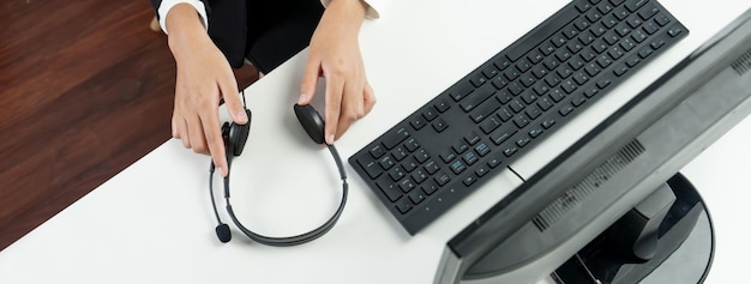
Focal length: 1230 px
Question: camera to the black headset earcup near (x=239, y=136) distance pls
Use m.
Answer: As far as I can tell, the black headset earcup near (x=239, y=136) is 1.50 meters from the camera.

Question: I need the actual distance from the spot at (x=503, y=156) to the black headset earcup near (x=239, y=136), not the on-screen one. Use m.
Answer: Measured point to point, the spot at (x=503, y=156) and the black headset earcup near (x=239, y=136) are 0.32 meters apart.

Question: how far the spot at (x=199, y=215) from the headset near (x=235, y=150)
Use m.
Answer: From the spot at (x=199, y=215) to the headset near (x=235, y=150) it is 0.09 meters.

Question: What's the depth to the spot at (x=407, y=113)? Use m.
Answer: Along the camera's viewing axis, the spot at (x=407, y=113) is 1.55 meters out.

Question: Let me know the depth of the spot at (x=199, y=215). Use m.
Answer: The z-distance from the camera to the spot at (x=199, y=215) is 1.50 meters.

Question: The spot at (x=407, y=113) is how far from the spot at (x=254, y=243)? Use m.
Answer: The spot at (x=407, y=113) lies at a distance from the spot at (x=254, y=243) of about 0.26 meters.

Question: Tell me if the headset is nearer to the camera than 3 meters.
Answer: Yes

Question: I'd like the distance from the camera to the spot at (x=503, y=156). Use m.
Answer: In this image, the depth of the spot at (x=503, y=156) is roughly 1.50 meters.

